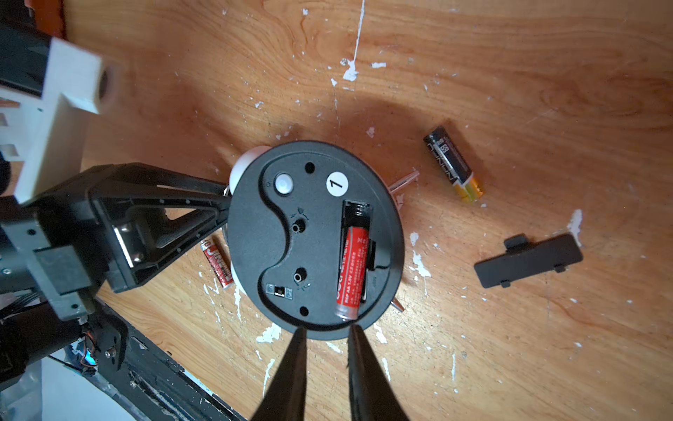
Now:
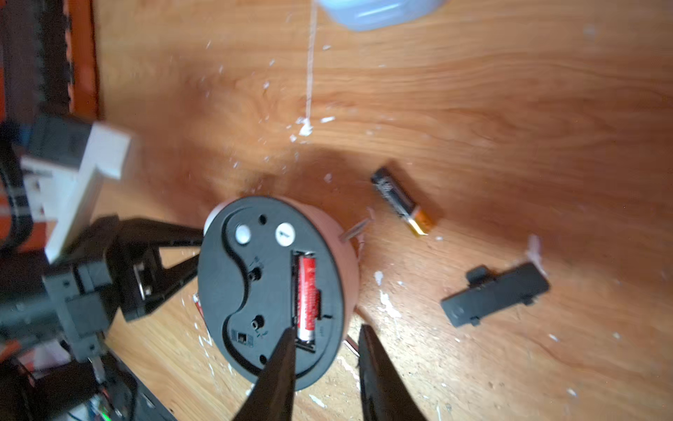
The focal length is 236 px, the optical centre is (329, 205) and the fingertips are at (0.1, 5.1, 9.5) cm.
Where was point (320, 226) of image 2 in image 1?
[379, 176]
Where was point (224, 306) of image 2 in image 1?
[261, 258]
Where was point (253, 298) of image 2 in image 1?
[295, 251]
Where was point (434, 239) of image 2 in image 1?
[478, 206]
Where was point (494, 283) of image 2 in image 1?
[531, 252]
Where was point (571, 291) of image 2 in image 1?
[600, 262]
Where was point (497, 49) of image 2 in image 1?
[589, 11]
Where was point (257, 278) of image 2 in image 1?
[301, 230]
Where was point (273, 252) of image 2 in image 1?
[321, 203]
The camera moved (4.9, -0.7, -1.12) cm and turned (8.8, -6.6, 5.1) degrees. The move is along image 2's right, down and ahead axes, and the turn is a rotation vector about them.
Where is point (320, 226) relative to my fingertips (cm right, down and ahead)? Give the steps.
In image 1: (379, 176)
Lens distortion: small
Without the rotation = (379, 176) rotated by (-8.8, 6.6, -5.1) degrees = (406, 206)
Disparity in x = 406 - 320 = 86 px
Pixels from centre = 406 - 329 = 77 px
Depth = (focal length * move right - pixels from centre * move ahead) / disparity = (236 * 4.9 - 77 * (-1.12)) / 86 = (1156.4 - (-86.24)) / 86 = 1242.64 / 86 = 14.4 cm
Right of the camera = (x - centre x) * depth / focal length = (320 - 329) * 14.4 / 236 = -0.5 cm
Down from the camera = (y - centre y) * depth / focal length = (226 - 205) * 14.4 / 236 = 1.3 cm
Offset = (right, down, depth) - fingertips = (-0.5, 1.3, 14.4) - (0.1, 5.1, 9.5) = (-0.6, -3.8, 4.9) cm
Between the fingers? no
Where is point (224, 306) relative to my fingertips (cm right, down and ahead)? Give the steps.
In image 1: (261, 258)
Lens distortion: small
Without the rotation = (261, 258) rotated by (-8.8, 6.6, -5.1) degrees = (294, 301)
Disparity in x = 294 - 224 = 70 px
Pixels from centre = 294 - 329 = -35 px
Depth = (focal length * move right - pixels from centre * move ahead) / disparity = (236 * 4.9 - (-35) * (-1.12)) / 70 = (1156.4 - 39.2) / 70 = 1117.2 / 70 = 16.0 cm
Right of the camera ~ -7.1 cm
Down from the camera ~ 6.4 cm
Offset = (right, down, depth) - fingertips = (-7.1, 6.4, 16.0) - (0.1, 5.1, 9.5) = (-7.2, 1.3, 6.5) cm
Between the fingers? no
